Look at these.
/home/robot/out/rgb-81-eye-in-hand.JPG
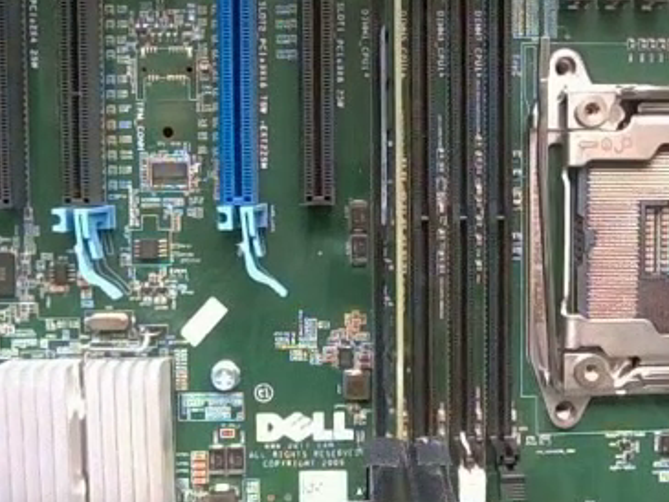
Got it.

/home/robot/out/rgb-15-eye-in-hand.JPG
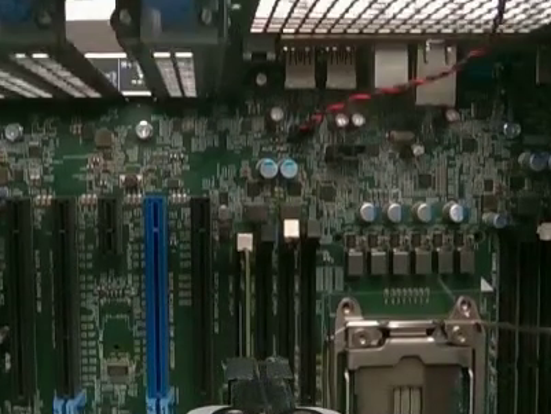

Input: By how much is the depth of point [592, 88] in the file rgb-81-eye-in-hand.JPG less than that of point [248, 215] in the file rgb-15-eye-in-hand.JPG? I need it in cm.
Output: 5.4
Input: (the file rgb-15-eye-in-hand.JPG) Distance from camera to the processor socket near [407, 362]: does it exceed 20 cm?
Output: Yes
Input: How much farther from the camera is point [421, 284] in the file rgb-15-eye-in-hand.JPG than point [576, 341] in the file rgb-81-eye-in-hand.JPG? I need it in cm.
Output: 6.9
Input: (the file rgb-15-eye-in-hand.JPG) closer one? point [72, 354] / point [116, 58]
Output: point [116, 58]
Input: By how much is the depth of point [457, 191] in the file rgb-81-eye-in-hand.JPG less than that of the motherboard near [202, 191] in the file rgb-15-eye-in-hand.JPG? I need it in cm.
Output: 5.4
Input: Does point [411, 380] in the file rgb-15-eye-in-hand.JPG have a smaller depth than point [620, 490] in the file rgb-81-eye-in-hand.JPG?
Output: No
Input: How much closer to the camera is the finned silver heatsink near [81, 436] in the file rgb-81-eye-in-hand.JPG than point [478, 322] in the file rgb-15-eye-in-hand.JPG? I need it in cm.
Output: 6.8
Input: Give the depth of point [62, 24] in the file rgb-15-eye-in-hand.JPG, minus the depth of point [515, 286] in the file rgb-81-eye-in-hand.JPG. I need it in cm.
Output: -6.3
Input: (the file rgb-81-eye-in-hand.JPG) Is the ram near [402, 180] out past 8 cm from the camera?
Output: Yes
